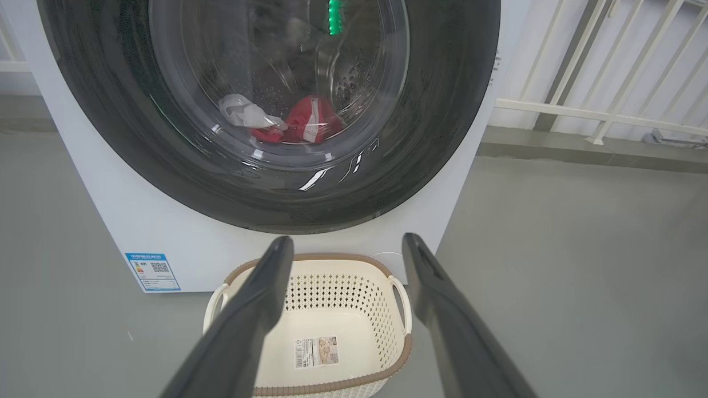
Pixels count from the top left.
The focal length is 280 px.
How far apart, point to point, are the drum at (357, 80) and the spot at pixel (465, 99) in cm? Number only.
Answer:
16.1
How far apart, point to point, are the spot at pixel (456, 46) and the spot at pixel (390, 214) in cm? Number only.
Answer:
27.3
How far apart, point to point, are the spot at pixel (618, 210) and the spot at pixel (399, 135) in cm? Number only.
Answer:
108.9
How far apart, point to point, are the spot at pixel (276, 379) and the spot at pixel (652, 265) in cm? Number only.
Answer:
103.3
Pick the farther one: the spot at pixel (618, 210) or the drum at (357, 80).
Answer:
spot at pixel (618, 210)
